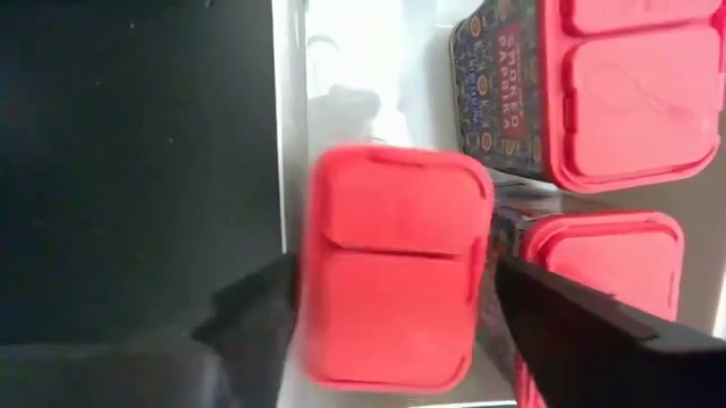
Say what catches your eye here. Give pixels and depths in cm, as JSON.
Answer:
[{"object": "red box", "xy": [390, 266], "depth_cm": 9.5}]

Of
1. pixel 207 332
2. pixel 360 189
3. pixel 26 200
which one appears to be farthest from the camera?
pixel 26 200

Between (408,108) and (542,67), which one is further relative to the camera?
(408,108)

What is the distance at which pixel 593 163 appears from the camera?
0.10 m

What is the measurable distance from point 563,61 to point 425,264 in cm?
6.8

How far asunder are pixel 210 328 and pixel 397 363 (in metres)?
0.05

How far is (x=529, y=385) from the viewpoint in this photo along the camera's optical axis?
4.47 inches

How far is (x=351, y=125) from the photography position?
17.7cm

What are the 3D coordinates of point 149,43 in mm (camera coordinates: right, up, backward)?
(-97, 74, -166)

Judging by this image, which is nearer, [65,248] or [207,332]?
[207,332]

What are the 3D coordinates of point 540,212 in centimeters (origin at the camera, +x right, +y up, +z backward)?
(5.9, -0.2, -12.1)

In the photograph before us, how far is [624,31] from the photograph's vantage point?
0.10 metres

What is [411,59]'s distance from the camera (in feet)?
0.57

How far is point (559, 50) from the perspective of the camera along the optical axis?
3.96 inches

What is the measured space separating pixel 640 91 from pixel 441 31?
0.306 ft

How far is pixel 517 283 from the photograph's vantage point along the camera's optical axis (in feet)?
0.31

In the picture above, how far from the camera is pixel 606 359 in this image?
0.07 metres
